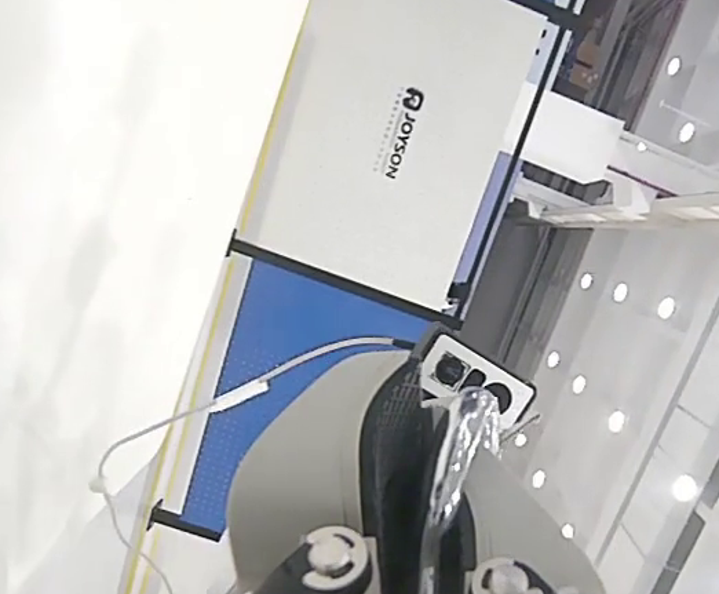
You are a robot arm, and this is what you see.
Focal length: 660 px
straight-line distance the silver shackle located at (460, 440) to point (316, 46) (meters): 2.98
nearest pick (point (449, 290), the silver shackle located at (460, 440)): silver shackle located at (460, 440)
point (427, 199) camera distance (meters): 2.93
point (316, 46) distance from lens (meters): 2.91
